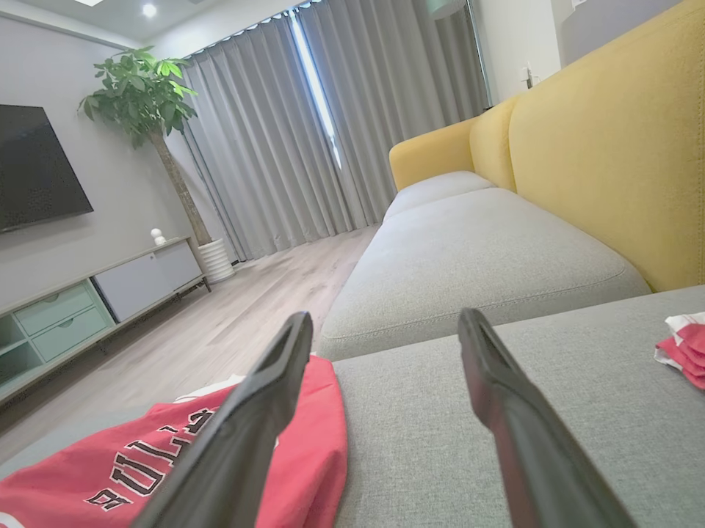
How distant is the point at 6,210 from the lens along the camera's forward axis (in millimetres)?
2122

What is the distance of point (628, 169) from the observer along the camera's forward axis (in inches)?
21.55

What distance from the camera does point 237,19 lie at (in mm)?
3431

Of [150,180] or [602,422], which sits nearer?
[602,422]

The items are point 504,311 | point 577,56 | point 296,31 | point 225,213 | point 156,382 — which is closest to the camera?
point 504,311

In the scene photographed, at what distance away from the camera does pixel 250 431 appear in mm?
71

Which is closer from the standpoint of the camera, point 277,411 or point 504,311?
point 277,411

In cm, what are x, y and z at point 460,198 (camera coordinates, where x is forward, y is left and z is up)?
(140.1, -41.8, 25.4)

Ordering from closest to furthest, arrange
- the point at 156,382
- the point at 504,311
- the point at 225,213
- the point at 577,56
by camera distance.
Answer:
the point at 504,311, the point at 577,56, the point at 156,382, the point at 225,213

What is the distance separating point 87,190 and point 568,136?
3067 millimetres

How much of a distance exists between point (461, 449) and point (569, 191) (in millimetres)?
787

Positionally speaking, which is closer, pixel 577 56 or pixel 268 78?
pixel 577 56

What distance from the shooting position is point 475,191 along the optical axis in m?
1.460

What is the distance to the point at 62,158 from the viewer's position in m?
2.549

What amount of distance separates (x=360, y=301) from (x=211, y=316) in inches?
75.93

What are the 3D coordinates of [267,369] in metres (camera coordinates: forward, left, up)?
(0.086, 0.020, -0.025)

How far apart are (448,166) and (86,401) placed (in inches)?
99.27

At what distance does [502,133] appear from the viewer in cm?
150.4

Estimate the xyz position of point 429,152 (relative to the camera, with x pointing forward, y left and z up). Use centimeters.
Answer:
(266.0, -55.9, 80.3)

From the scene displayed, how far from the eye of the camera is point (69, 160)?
2660mm

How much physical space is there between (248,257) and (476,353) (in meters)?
4.219

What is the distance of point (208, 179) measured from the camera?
3.964 meters

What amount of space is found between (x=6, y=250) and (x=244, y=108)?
2310 mm
